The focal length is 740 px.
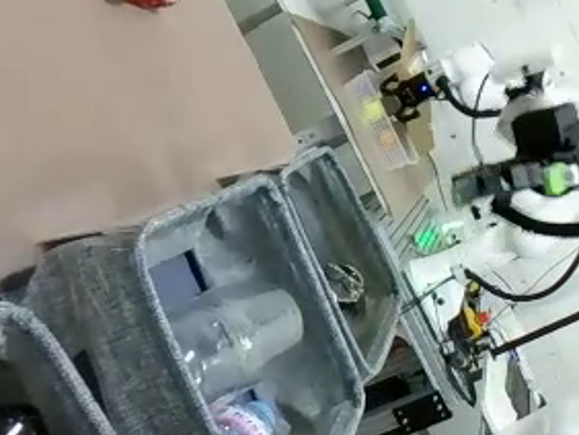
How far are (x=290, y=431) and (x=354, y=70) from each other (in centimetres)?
171.5

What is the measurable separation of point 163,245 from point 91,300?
0.632 ft

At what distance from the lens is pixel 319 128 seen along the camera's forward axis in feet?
6.542

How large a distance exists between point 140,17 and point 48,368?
1.796 ft

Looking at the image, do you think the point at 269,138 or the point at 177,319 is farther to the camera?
the point at 269,138

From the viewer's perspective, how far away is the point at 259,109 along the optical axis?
40.10 inches

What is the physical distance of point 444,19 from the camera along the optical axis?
10.976ft

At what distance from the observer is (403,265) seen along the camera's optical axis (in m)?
2.086

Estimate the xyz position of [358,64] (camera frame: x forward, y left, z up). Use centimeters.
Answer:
(227.1, -21.2, 47.5)

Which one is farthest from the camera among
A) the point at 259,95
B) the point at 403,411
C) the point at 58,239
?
the point at 403,411

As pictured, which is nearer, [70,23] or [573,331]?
[70,23]

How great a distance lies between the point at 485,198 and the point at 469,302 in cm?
169.6

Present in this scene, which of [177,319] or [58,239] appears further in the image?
[177,319]

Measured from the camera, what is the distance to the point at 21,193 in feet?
1.595

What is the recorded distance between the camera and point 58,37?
0.618 m

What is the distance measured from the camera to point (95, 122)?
61.8 cm

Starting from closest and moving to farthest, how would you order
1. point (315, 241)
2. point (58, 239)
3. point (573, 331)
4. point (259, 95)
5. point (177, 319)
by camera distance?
point (58, 239), point (177, 319), point (315, 241), point (259, 95), point (573, 331)

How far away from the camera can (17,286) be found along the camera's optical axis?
1.413 ft

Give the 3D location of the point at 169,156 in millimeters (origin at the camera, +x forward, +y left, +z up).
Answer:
(712, 116, 59)

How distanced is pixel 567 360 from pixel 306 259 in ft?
10.170

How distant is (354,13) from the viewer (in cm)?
244.1

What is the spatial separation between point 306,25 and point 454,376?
104.1cm

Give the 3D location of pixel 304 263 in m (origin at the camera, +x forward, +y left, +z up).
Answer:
(0.645, -0.013, -0.040)
